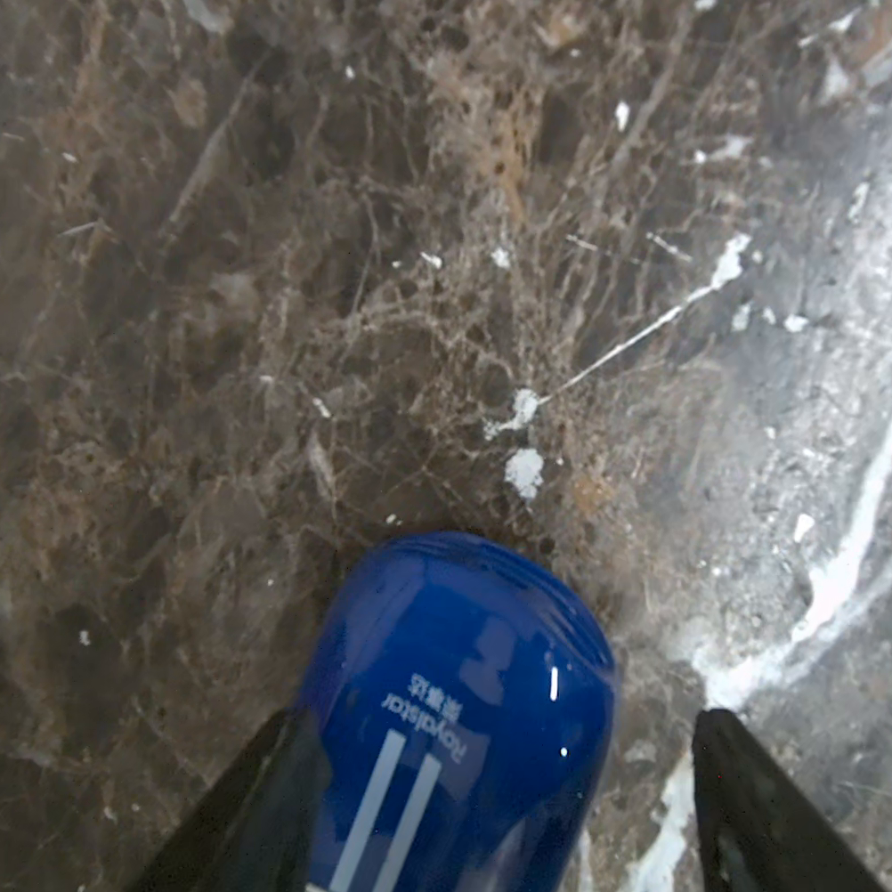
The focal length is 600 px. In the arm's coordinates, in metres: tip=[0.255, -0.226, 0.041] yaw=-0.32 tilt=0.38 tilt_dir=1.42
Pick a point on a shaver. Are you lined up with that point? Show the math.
Shaver: at (453, 642)
Spot straight below the gripper: (504, 733)
Gap right in the picture ≈ -0.008 m
Gap up in the picture ≈ 0.012 m
Picture right, in the arm's axes = (cos(yaw), sin(yaw)) = (cos(-0.32), sin(-0.32)) = (0.949, -0.315)
Picture up, in the arm's axes = (-sin(yaw), cos(yaw)) = (0.315, 0.949)
Move = gap right × picture right + gap up × picture up = -0.008 × (0.949, -0.315) + 0.012 × (0.315, 0.949) = (-0.004, 0.014) m
Target = tip + move = (0.255, -0.226) + (-0.004, 0.014) = (0.251, -0.212) m
Length of the move = √((-0.004)² + 0.014²) = 0.015 m
Lined up (within 0.02 m)? 0.015 < 0.02, so yes
